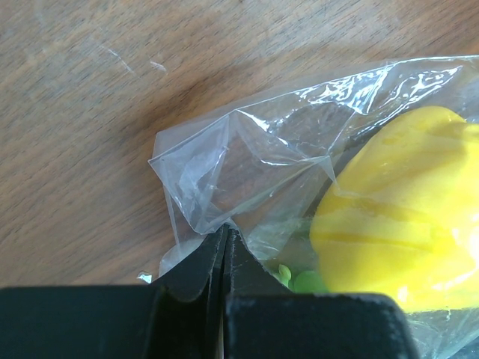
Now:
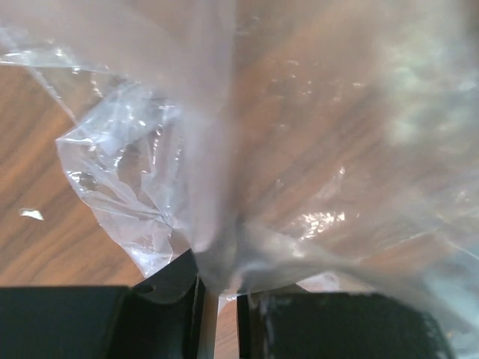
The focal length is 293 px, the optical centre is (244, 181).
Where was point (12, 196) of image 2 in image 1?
[140, 262]
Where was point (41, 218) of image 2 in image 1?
[150, 282]
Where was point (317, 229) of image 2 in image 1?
hidden
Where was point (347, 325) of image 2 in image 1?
on the gripper
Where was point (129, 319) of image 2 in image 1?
on the gripper
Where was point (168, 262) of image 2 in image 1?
on the gripper
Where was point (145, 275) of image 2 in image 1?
on the gripper
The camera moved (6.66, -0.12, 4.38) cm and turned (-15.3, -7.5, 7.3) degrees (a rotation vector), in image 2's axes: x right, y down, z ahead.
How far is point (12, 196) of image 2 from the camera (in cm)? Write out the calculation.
Match in image 1: (140, 262)
Lens distortion: small
Without the rotation = (140, 262) rotated by (15.3, 7.5, -7.3) degrees = (190, 190)
Shift in x = 190 - 12 = 178 px
Pixels from centre = 190 - 244 = -54 px
Depth = (focal length * move right - pixels from centre * move ahead) / shift = (293 * 6.66 - (-54) * 4.38) / 178 = (1951.38 - (-236.52)) / 178 = 2187.9 / 178 = 12.3 cm
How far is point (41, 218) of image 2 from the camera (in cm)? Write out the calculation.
Match in image 1: (150, 282)
Lens distortion: small
Without the rotation = (150, 282) rotated by (15.3, 7.5, -7.3) degrees = (202, 206)
Shift in x = 202 - 41 = 161 px
Pixels from centre = 202 - 244 = -42 px
Depth = (focal length * move right - pixels from centre * move ahead) / shift = (293 * 6.66 - (-42) * 4.38) / 161 = (1951.38 - (-183.96)) / 161 = 2135.34 / 161 = 13.3 cm
